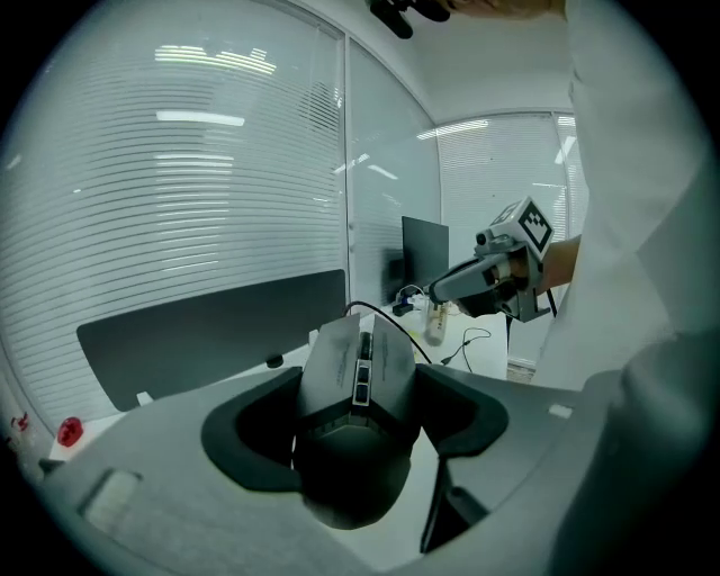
<question>Would you say the spot at pixel column 406, row 192 lies more than 400 millimeters from where the camera is? Yes or no?</question>
<answer>Yes</answer>
<question>Give me the depth of the computer mouse @ column 358, row 372.</question>
<answer>About 98 millimeters</answer>
<question>How far is the spot at pixel column 250, row 213 from where the picture was taken?</question>
<answer>About 396 millimeters</answer>
<question>Guess how far the spot at pixel column 401, row 194 is from the lens.</question>
<answer>About 957 millimeters</answer>
<question>Which is nearer in depth, the spot at pixel column 225, row 356 or the spot at pixel column 429, row 223?</question>
<answer>The spot at pixel column 225, row 356</answer>
<question>Can you estimate how far the computer mouse @ column 358, row 372 is from the spot at pixel column 401, row 194?</question>
<answer>About 1087 millimeters</answer>
